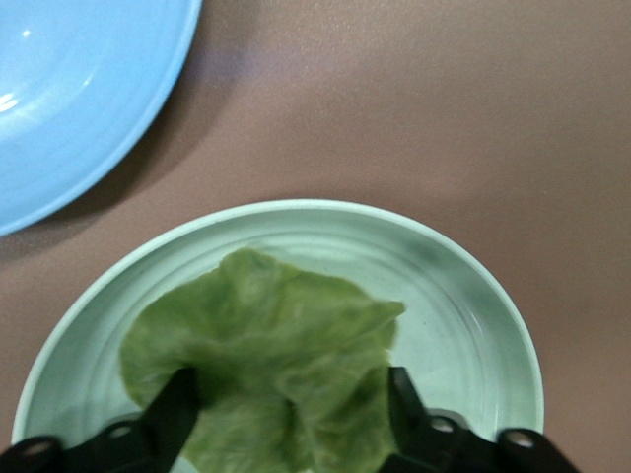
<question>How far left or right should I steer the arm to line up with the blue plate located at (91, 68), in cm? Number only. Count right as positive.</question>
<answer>-6.5</answer>
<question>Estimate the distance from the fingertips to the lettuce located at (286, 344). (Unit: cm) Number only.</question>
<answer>3.6</answer>
